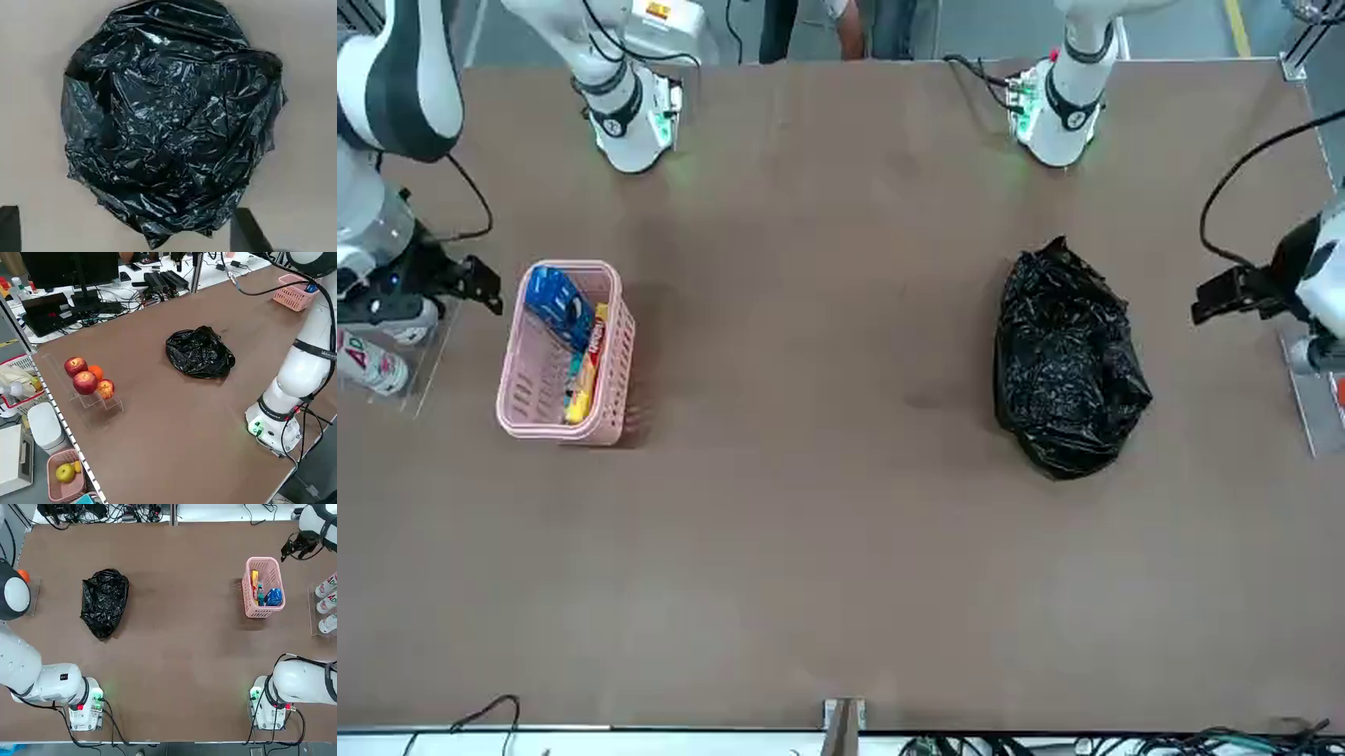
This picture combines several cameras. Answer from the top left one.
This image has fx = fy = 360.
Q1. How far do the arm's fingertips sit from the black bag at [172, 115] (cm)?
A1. 41.5cm

